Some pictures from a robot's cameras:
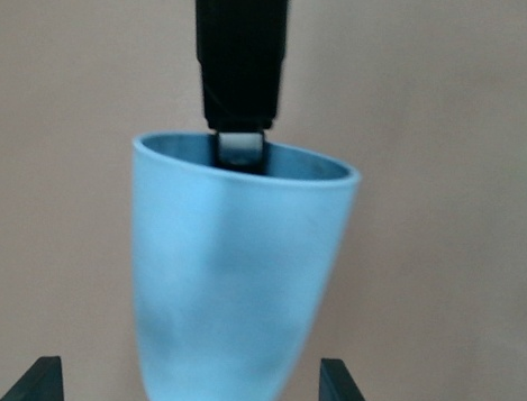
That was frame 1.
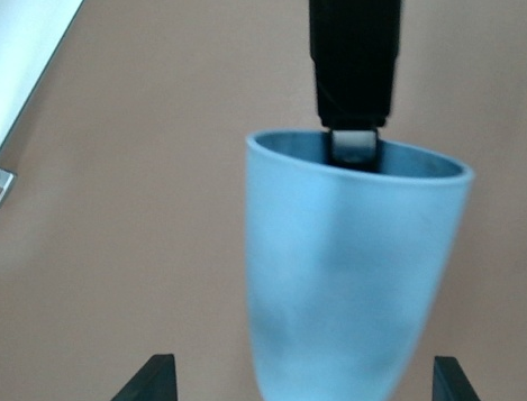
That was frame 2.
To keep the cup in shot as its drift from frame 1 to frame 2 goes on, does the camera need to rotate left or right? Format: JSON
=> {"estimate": "right"}
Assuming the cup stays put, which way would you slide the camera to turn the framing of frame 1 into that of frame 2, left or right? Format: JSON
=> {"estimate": "left"}
